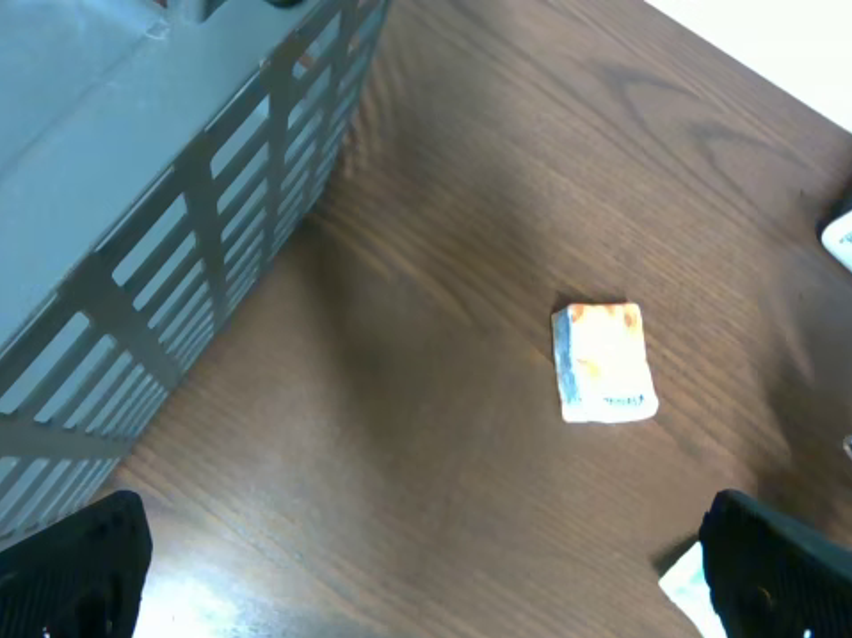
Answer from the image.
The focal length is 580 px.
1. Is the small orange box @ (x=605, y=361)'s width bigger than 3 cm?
yep
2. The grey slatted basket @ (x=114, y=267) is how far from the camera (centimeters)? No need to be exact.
13
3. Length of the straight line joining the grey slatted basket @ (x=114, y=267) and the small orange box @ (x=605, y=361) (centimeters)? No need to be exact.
30
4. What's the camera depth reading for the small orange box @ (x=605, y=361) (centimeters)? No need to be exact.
37
